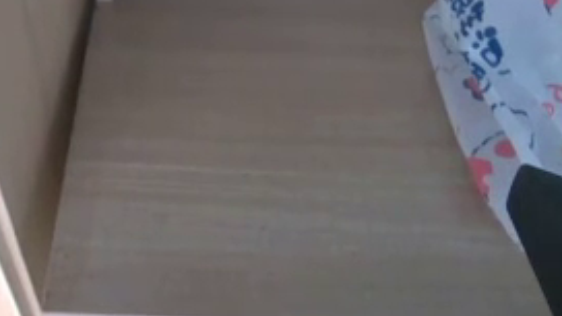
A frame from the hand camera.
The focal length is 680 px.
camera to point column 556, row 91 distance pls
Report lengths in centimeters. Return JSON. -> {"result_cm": 49.7}
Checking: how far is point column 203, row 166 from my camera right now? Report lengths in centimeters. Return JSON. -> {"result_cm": 53.4}
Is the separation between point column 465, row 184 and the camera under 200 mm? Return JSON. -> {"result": false}
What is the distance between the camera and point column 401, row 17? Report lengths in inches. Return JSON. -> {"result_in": 26.8}
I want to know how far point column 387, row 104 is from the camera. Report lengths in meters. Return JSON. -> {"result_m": 0.605}
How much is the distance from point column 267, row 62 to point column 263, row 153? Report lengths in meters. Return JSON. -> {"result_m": 0.104}
